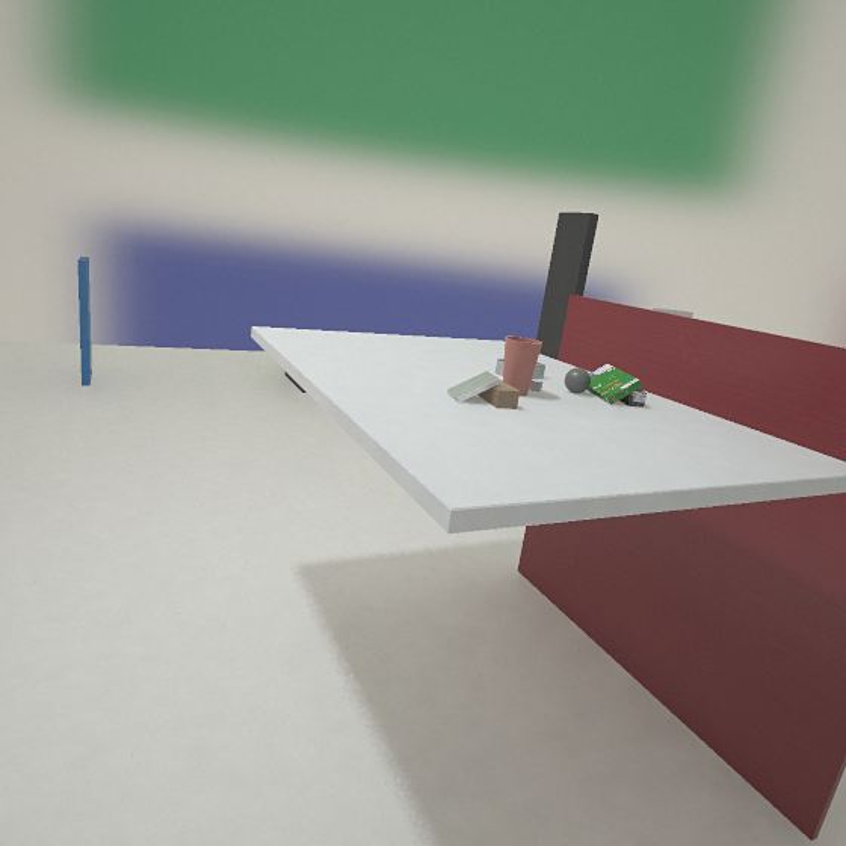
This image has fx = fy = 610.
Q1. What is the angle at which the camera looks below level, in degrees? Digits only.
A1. 16

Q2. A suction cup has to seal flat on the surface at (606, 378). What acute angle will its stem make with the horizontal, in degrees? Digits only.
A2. 53

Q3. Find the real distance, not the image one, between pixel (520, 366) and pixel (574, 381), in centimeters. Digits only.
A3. 16

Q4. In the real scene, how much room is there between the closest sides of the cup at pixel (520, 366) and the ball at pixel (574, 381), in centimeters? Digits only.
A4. 10

